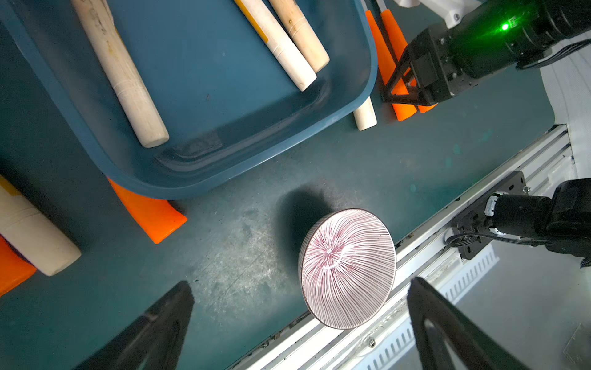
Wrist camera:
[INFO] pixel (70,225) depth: 18.2cm.
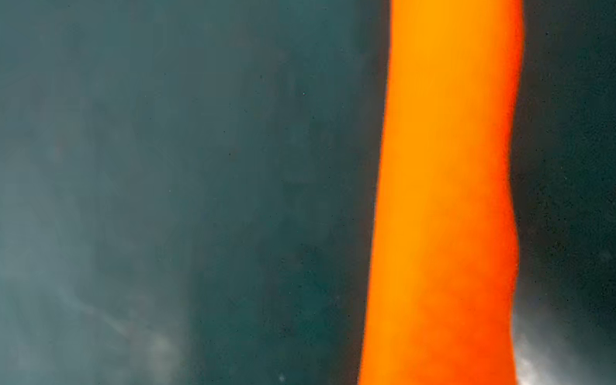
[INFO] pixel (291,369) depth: 9.0cm.
